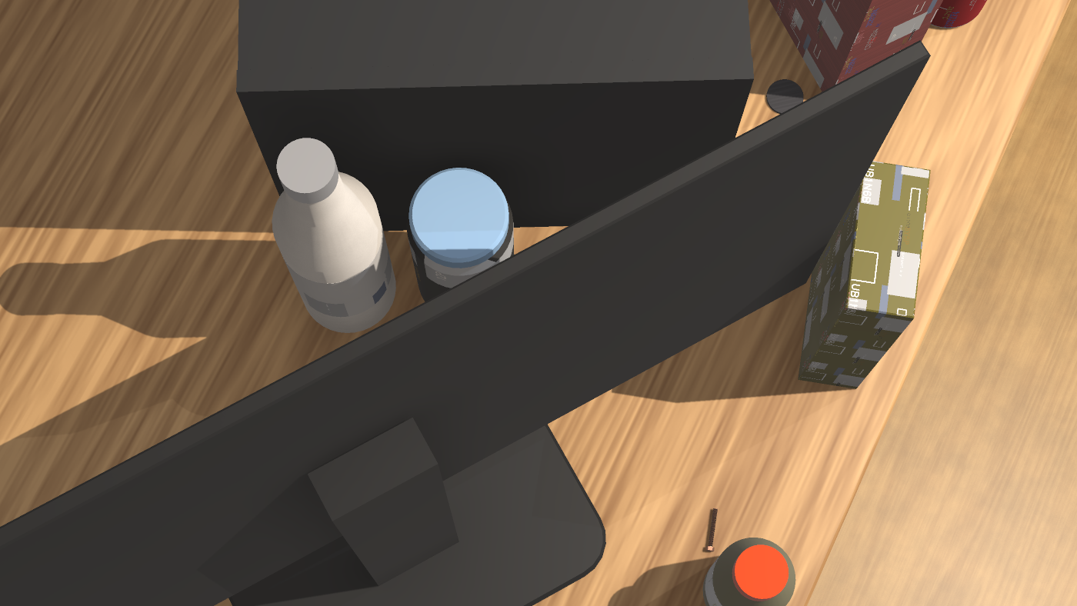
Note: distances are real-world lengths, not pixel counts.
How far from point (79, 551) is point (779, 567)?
413 mm

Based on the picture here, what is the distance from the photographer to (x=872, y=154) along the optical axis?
0.852 meters

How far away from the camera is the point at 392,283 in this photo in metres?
1.124

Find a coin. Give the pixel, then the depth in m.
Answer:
(784, 95), 1.181 m

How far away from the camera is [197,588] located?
0.951 m

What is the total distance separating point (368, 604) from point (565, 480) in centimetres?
14.1

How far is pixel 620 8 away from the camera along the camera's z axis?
937mm

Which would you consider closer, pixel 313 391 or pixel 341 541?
pixel 313 391

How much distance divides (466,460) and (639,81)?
0.790 feet

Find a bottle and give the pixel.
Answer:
(750, 575)

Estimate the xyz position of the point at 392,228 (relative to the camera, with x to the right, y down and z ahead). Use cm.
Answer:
(-9.3, -4.8, 115.2)

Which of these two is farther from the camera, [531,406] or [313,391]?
[531,406]

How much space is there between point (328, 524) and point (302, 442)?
20.6 cm

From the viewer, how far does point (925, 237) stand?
1.159 metres

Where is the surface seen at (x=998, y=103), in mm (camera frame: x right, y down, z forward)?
(301, -131, 1183)

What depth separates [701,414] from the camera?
1.127 meters

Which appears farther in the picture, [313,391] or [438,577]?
[438,577]

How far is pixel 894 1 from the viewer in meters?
1.052

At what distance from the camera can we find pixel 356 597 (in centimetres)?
108.7
